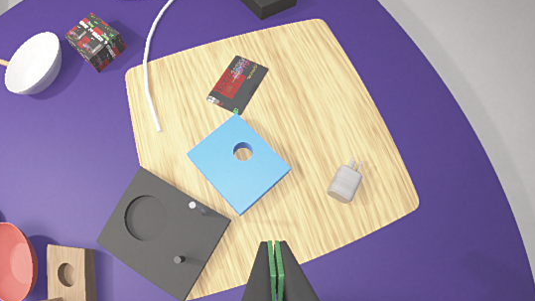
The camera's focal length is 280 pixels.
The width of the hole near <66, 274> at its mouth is 0.030m.
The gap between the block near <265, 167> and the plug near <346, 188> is 0.050m.
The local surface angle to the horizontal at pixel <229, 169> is 0 deg.
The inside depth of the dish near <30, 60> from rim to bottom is 0.034m.
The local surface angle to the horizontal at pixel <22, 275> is 1 deg.
